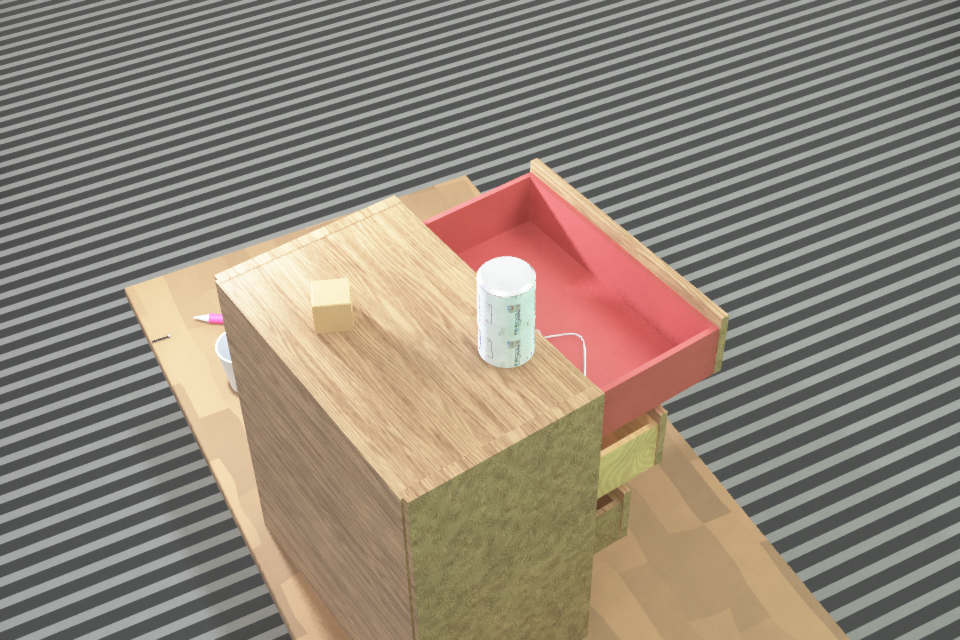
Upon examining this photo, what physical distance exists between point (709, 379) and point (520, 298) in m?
1.771

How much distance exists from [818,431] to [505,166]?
1.201 meters

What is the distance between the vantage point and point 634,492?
2.080m

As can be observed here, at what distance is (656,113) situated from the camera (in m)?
3.959

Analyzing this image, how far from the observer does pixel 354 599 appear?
5.866ft

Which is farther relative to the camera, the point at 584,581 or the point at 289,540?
the point at 289,540

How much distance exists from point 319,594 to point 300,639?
7.0cm

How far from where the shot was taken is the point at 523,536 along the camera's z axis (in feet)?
5.355

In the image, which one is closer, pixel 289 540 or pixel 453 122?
pixel 289 540

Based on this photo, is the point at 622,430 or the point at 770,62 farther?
the point at 770,62

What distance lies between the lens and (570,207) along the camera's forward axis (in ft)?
6.074

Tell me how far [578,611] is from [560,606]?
0.051m

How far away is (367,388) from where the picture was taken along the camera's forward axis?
1565 mm

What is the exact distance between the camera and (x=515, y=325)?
5.028ft

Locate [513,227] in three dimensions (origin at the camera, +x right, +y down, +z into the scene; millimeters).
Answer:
(48, -132, 1944)

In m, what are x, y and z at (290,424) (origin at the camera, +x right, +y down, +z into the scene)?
(-0.234, 0.129, 1.689)

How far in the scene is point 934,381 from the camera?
3.185m
